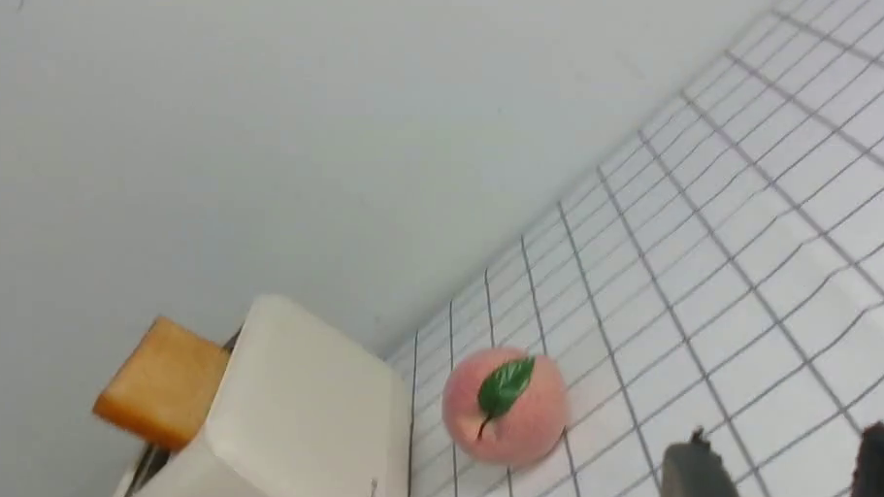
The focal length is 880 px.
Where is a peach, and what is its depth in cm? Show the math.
Position in the image: (506, 407)
Edge pixels: (442, 407), (568, 407)
Size in the image = 568 - 442 = 126 px
Physical size ≈ 7.3 cm
Distance = focal length · physical size / size in the image = 880 · 7.3 / 126 = 51.0 cm
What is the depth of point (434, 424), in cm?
66.8
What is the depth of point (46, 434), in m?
0.882
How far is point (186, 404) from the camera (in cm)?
56.4
